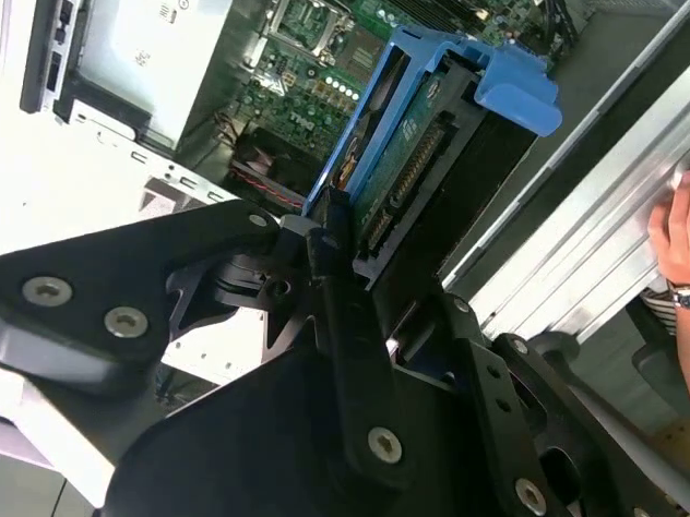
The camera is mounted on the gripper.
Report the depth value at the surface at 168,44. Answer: about 28.1 cm
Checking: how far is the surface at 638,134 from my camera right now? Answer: about 45.2 cm
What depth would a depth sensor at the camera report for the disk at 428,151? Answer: about 10.9 cm
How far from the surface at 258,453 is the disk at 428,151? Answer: about 8.0 cm
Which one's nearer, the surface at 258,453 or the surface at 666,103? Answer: the surface at 258,453
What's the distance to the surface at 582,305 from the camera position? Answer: about 57.2 cm
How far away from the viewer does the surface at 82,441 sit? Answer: about 6.0 cm
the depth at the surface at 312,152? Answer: about 46.0 cm
